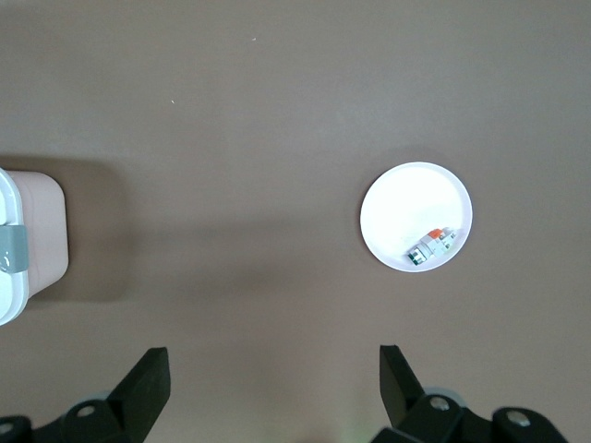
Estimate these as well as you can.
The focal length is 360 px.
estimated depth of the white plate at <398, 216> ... 60.3cm
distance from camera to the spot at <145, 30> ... 57.2cm
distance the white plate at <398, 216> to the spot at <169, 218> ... 39.4cm
